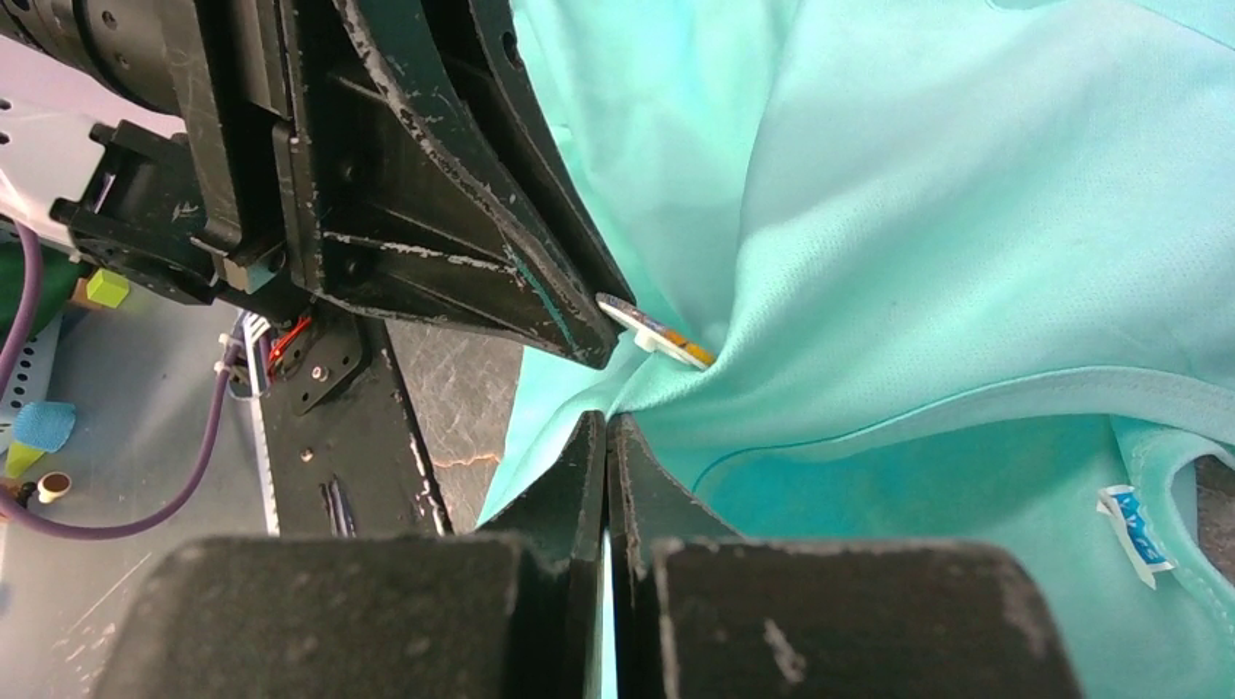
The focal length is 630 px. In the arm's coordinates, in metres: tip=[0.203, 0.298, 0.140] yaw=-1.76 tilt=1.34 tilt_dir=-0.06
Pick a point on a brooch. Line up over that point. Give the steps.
Brooch: at (656, 335)
Going straight down, the gripper lands at: (730, 490)
Offset right in the picture ≈ 0.011 m, after correcting for the viewing angle (in raw pixels, the point is left of the landing spot)
Offset up in the picture ≈ 0.022 m
Picture right, in the arm's axes = (cos(yaw), sin(yaw)) = (cos(-1.76), sin(-1.76)) = (-0.188, -0.982)
Picture up, in the arm's axes = (-sin(yaw), cos(yaw)) = (0.982, -0.188)
Move = offset right × picture right + offset up × picture up = 0.011 × (-0.188, -0.982) + 0.022 × (0.982, -0.188) = (0.020, -0.015) m
Target = tip + move = (0.203, 0.298) + (0.020, -0.015) = (0.223, 0.283) m
Length of the move = √(0.020² + (-0.015)²) = 0.025 m
Lined up to begin with (within 0.02 m)? 0.025 ≥ 0.02, so no
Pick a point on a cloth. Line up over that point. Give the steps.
Cloth: at (947, 219)
Going straight down, the gripper lands at: (730, 490)
Offset right in the picture ≈ 0.082 m
Offset up in the picture ≈ 0.059 m
Picture right, in the arm's axes = (cos(yaw), sin(yaw)) = (cos(-1.76), sin(-1.76)) = (-0.188, -0.982)
Picture up, in the arm's axes = (-sin(yaw), cos(yaw)) = (0.982, -0.188)
Move = offset right × picture right + offset up × picture up = 0.082 × (-0.188, -0.982) + 0.059 × (0.982, -0.188) = (0.043, -0.092) m
Target = tip + move = (0.203, 0.298) + (0.043, -0.092) = (0.246, 0.206) m
Length of the move = √(0.043² + (-0.092)²) = 0.102 m
Lined up to begin with (within 0.02 m)? 0.102 ≥ 0.02, so no
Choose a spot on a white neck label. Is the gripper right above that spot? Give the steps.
White neck label: at (1136, 524)
Going straight down, the gripper lands at: (730, 490)
Offset right in the picture ≈ 0.113 m
Offset up in the picture ≈ -0.018 m
Picture right, in the arm's axes = (cos(yaw), sin(yaw)) = (cos(-1.76), sin(-1.76)) = (-0.188, -0.982)
Picture up, in the arm's axes = (-sin(yaw), cos(yaw)) = (0.982, -0.188)
Move = offset right × picture right + offset up × picture up = 0.113 × (-0.188, -0.982) + (-0.018) × (0.982, -0.188) = (-0.039, -0.108) m
Target = tip + move = (0.203, 0.298) + (-0.039, -0.108) = (0.164, 0.190) m
Length of the move = √((-0.039)² + (-0.108)²) = 0.115 m
Lined up (within 0.02 m)? 0.115 ≥ 0.02, so no
